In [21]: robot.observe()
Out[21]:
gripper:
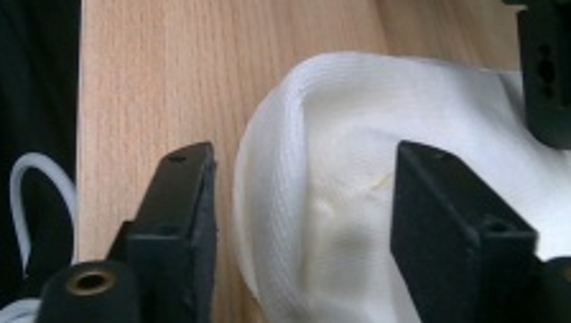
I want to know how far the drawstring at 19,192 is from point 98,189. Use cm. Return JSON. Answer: {"value_cm": 6.7}
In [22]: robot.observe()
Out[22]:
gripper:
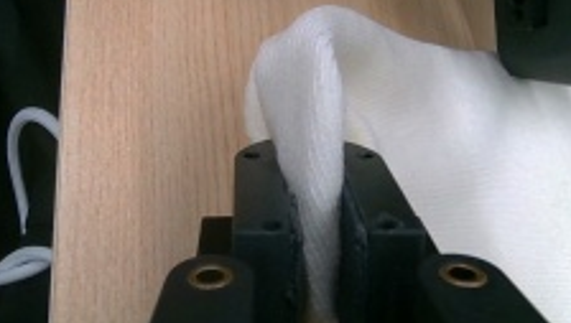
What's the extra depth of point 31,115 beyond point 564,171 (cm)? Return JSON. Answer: {"value_cm": 4.7}
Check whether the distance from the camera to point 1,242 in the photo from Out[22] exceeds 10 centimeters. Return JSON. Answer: {"value": true}
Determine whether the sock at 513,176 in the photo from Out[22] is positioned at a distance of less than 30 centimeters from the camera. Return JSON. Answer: {"value": true}
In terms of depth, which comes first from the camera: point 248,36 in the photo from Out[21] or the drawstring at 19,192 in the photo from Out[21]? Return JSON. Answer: {"value": "point 248,36 in the photo from Out[21]"}
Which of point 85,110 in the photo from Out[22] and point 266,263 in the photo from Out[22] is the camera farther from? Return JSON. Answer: {"value": "point 85,110 in the photo from Out[22]"}
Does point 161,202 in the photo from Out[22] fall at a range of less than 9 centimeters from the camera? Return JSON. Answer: {"value": false}
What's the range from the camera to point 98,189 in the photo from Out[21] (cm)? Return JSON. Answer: {"value_cm": 12.8}
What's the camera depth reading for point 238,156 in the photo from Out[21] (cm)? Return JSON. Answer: {"value_cm": 12.6}
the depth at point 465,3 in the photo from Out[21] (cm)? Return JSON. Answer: {"value_cm": 17.5}
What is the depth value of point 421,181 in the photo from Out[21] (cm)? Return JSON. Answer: {"value_cm": 8.5}
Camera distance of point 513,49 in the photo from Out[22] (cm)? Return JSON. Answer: {"value_cm": 13.3}
